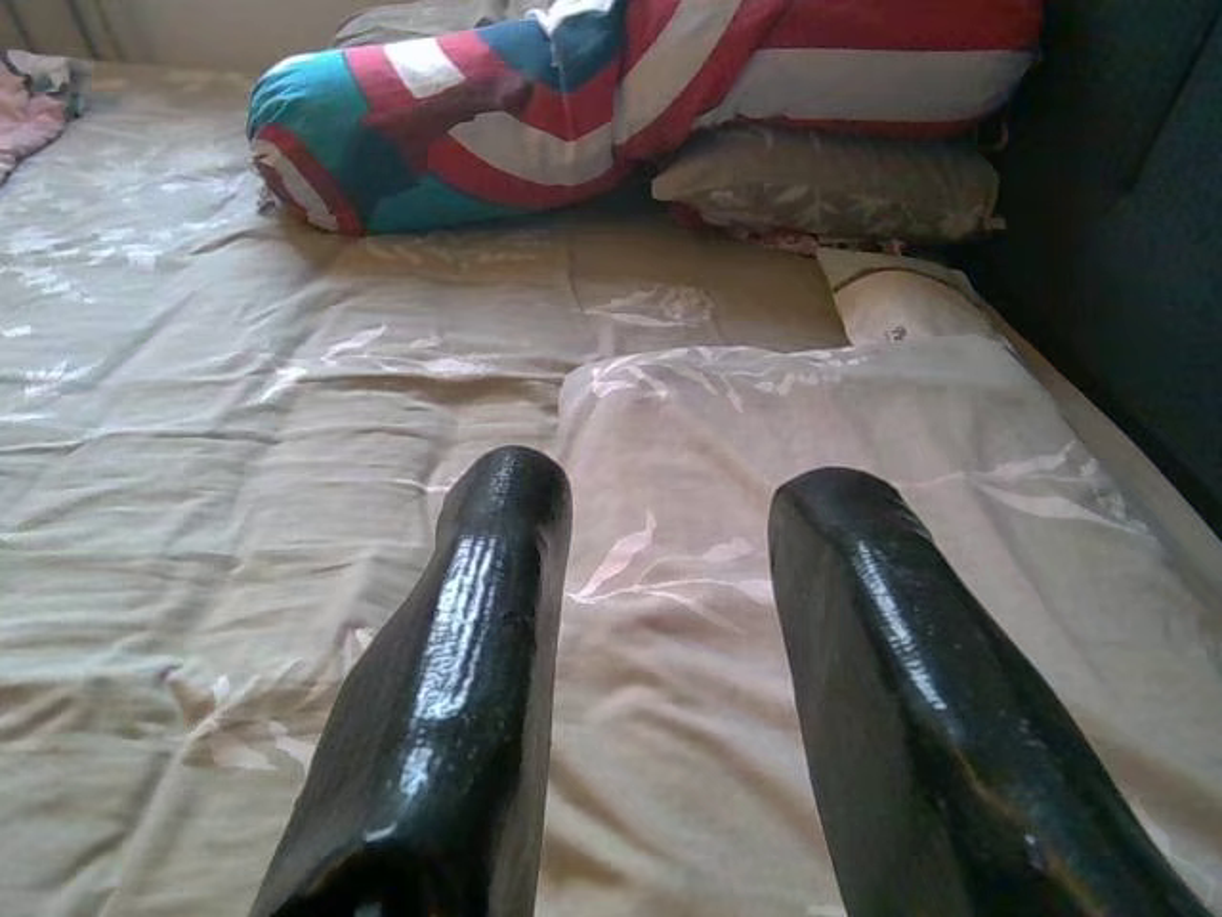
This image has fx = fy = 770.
The overall length of the pillow at pixel 753,176 works out to 39.3 cm.
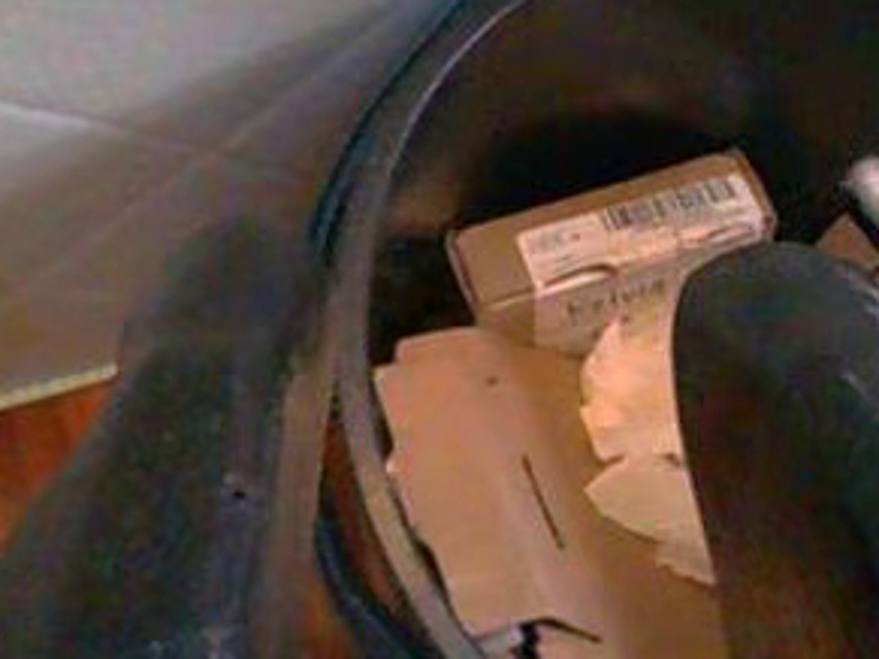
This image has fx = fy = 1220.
The overall length of the small labelled box works out to 12.6 cm.
